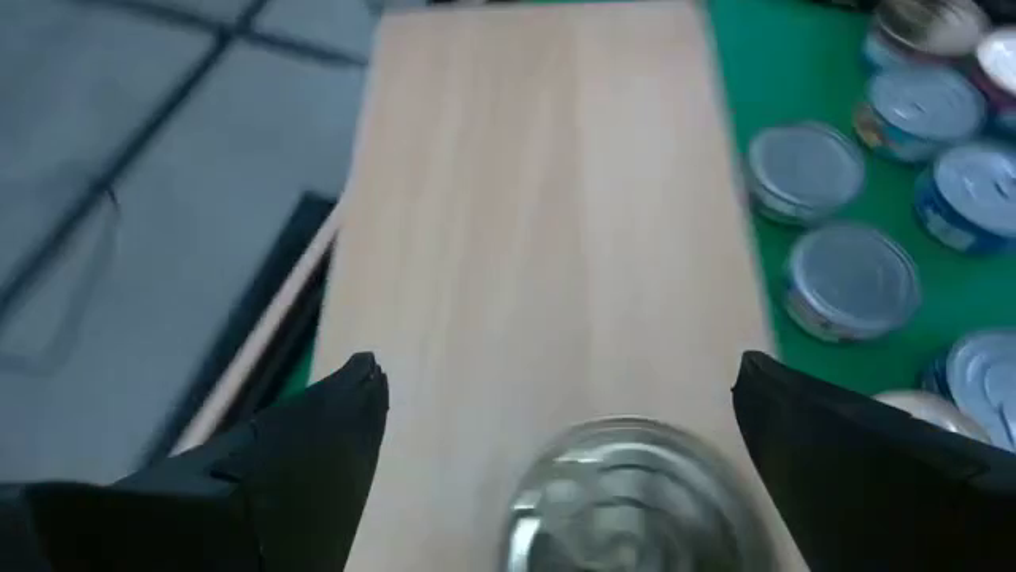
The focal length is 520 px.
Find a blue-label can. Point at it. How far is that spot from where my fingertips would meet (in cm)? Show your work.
Where the fingertips would meet: at (560, 381), depth ≈ 11.0 cm
Blue-label can: at (964, 204), depth ≈ 36.7 cm
Forward = object depth - fingertip depth = 36.7 - 11.0 = 25.7 cm
Right of the fingertips ≈ 31.6 cm
Down from the fingertips ≈ -8.2 cm
Total distance = √(forward² + right² + down²) = √(25.7² + 31.6² + (-8.2)²) = 41.5 cm
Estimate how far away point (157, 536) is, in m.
0.046
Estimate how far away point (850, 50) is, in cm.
47.2
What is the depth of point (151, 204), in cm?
126.0
